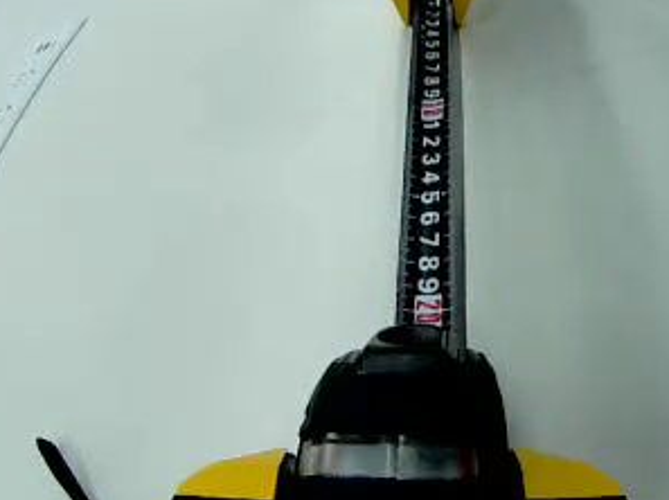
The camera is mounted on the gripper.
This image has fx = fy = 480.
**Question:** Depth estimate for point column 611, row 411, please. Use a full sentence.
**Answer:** The camera sees point column 611, row 411 at a depth of 0.143 m.

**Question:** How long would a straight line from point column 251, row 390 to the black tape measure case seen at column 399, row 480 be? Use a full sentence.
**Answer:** The distance of point column 251, row 390 from the black tape measure case seen at column 399, row 480 is about 0.107 m.

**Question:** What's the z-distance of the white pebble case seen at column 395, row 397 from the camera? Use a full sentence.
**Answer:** I can't answer that: there isn't a white pebble case in the photo.

